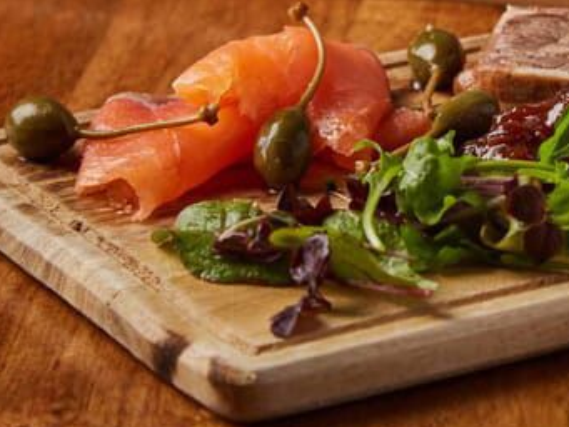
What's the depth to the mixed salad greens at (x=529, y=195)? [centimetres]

100.8 cm

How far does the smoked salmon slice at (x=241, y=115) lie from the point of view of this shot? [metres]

1.080 m

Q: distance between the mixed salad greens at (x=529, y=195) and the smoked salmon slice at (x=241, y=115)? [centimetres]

12.2 cm

